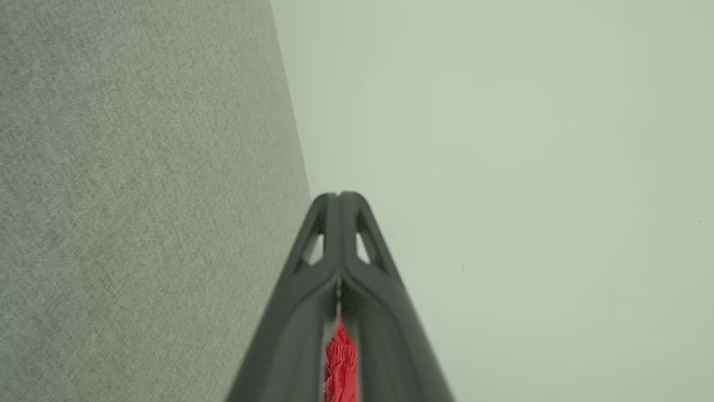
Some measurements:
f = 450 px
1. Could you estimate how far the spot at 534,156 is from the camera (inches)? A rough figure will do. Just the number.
24
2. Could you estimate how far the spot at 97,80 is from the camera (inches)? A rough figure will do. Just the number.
7
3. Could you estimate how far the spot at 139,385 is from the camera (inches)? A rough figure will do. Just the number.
8
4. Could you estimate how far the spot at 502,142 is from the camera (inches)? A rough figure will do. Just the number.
24
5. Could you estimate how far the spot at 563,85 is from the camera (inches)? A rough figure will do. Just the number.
22
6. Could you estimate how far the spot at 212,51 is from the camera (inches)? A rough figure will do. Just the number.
10
